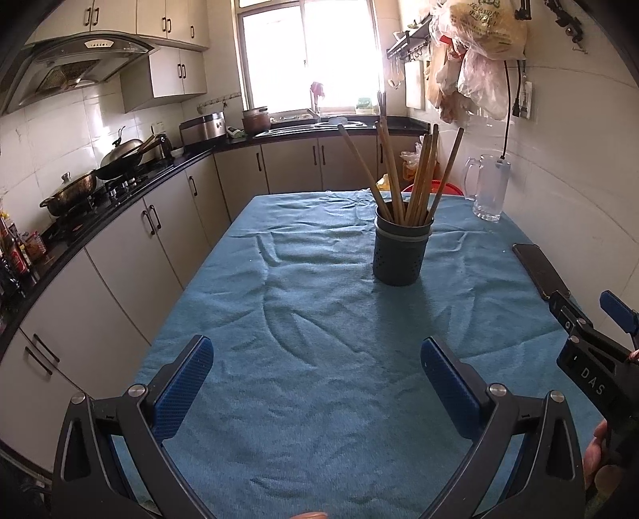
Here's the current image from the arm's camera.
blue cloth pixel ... (320,319)
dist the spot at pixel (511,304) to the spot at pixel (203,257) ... 61.3 inches.
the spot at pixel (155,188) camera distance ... 37.7 inches.
